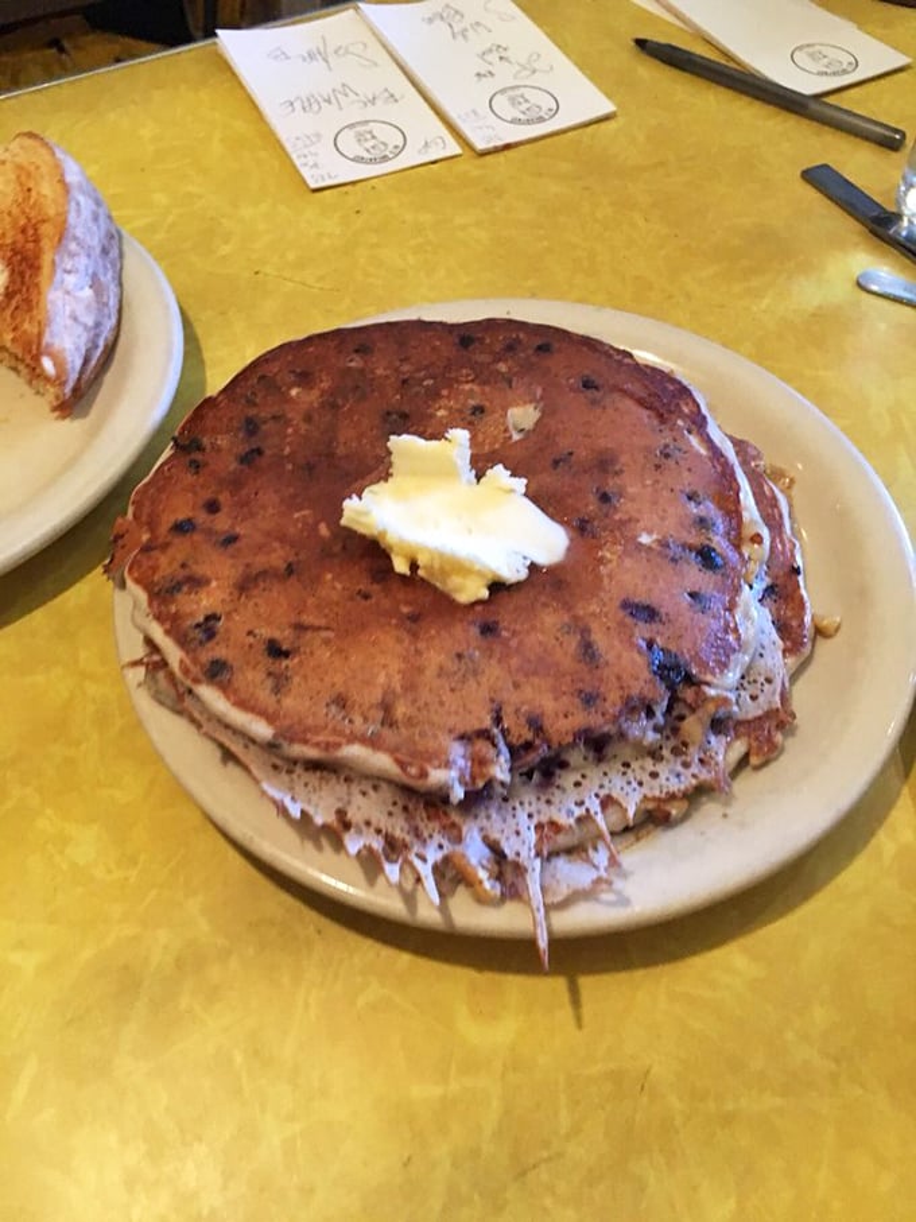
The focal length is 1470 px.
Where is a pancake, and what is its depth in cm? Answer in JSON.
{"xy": [486, 675], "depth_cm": 41.7}
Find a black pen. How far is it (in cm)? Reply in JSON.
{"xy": [773, 94], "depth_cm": 70.7}
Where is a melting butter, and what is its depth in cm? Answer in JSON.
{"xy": [454, 518], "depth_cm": 43.6}
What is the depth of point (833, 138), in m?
0.696
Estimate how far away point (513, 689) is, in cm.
41.6
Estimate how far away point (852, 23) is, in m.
0.765
